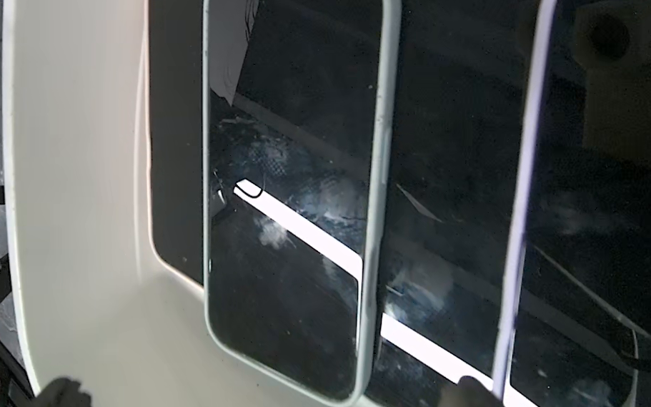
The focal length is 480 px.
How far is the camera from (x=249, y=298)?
19.9cm

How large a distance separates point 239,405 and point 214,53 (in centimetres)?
19.0

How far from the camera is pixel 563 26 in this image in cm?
12.8

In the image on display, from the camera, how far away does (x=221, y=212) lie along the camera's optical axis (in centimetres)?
19.4

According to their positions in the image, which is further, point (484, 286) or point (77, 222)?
point (77, 222)

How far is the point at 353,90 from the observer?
15.5cm

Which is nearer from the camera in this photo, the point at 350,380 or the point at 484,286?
the point at 484,286

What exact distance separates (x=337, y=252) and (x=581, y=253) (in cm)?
7.2

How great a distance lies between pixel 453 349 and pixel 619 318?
0.154 feet

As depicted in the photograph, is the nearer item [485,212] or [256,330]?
[485,212]

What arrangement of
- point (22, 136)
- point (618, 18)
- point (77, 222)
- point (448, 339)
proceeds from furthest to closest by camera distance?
point (77, 222), point (22, 136), point (448, 339), point (618, 18)

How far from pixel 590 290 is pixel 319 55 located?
0.325 ft

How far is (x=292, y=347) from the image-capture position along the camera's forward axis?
197mm

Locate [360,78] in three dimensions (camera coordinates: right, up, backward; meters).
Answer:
(0.011, 0.038, -0.153)

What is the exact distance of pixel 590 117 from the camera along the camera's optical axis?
0.13 metres

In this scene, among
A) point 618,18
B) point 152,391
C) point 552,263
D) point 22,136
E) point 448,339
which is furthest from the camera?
point 152,391

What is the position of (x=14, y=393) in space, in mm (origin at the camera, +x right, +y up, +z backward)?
(-277, -156, -421)

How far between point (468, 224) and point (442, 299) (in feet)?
0.08

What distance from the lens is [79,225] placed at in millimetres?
241

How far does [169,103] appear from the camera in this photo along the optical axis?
0.21 metres

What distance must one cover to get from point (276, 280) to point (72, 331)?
0.445 feet

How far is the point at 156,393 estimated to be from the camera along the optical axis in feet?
0.87

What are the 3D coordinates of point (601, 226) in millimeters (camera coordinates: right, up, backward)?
(70, -4, -137)
